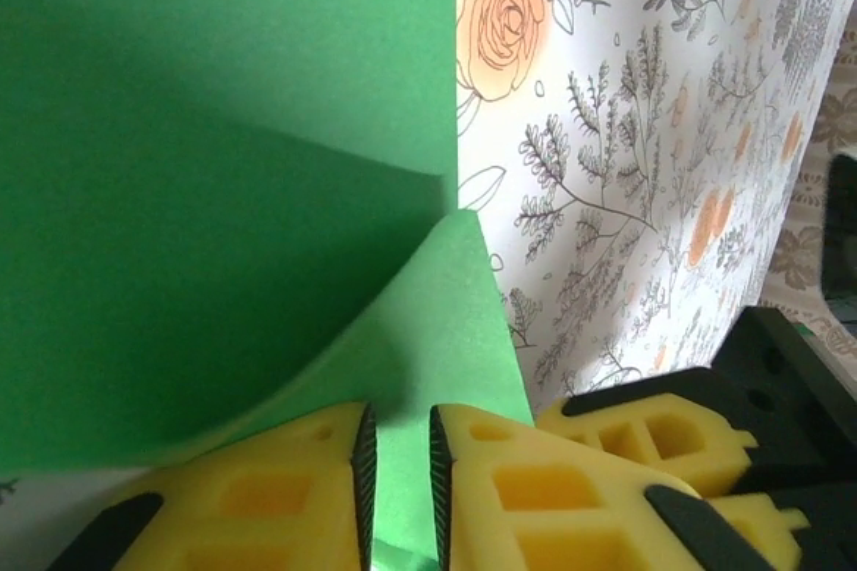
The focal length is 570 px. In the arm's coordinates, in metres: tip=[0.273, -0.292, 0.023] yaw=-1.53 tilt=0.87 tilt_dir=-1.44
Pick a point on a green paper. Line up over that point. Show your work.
Green paper: at (187, 148)
Spot straight below the gripper: (393, 422)
Error right in the picture ≈ -0.026 m
Error up in the picture ≈ 0.051 m
Picture right, in the arm's axes = (cos(yaw), sin(yaw)) = (cos(-1.53), sin(-1.53)) = (0.041, -0.999)
Picture up, in the arm's axes = (-sin(yaw), cos(yaw)) = (0.999, 0.041)
Move = error right × picture right + error up × picture up = -0.026 × (0.041, -0.999) + 0.051 × (0.999, 0.041) = (0.050, 0.028) m
New position = tip + move = (0.273, -0.292) + (0.050, 0.028) = (0.323, -0.264) m
Length of the move = √(0.050² + 0.028²) = 0.057 m
Lined up before moving (within 0.02 m)? 0.057 ≥ 0.02, so no
